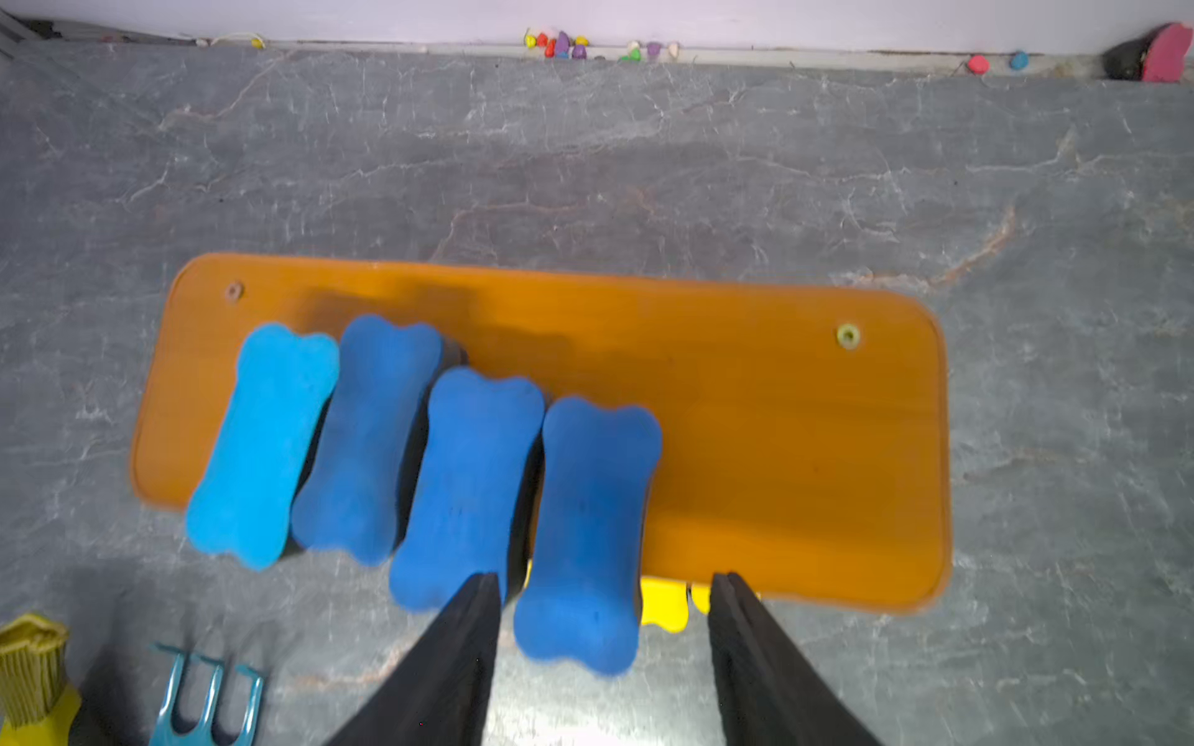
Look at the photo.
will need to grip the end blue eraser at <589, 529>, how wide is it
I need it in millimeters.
32
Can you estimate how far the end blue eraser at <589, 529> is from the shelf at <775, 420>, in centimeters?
7.1
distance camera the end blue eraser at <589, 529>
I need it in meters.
0.122
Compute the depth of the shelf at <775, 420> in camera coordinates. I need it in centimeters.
14.2
